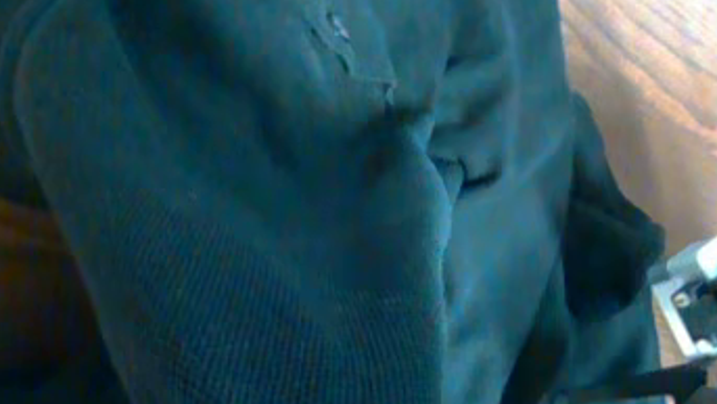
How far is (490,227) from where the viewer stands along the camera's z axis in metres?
0.312

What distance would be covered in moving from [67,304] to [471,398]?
18.0cm

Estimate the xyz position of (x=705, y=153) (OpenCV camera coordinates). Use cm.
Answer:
(24.4, -3.3, 49.9)

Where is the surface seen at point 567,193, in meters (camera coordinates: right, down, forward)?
(0.106, -0.004, 0.358)

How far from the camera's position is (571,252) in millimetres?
361

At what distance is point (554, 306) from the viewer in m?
0.340

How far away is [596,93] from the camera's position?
417mm

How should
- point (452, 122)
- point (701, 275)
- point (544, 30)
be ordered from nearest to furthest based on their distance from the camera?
point (701, 275), point (452, 122), point (544, 30)

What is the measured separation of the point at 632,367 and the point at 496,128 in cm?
14.8

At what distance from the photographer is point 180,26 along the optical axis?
165 mm

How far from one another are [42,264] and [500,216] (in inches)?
7.80

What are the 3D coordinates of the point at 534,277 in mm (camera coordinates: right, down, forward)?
(84, 37, 333)

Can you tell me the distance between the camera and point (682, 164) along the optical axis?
48.0 centimetres

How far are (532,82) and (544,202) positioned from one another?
0.058 meters

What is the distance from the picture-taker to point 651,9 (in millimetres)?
460

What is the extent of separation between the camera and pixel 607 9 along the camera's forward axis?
0.427m

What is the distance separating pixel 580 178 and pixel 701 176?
172 mm

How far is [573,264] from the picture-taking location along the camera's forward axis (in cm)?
36.3

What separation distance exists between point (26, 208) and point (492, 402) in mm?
217

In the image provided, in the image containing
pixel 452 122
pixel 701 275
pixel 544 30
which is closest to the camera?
pixel 701 275

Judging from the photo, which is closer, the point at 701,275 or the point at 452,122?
the point at 701,275
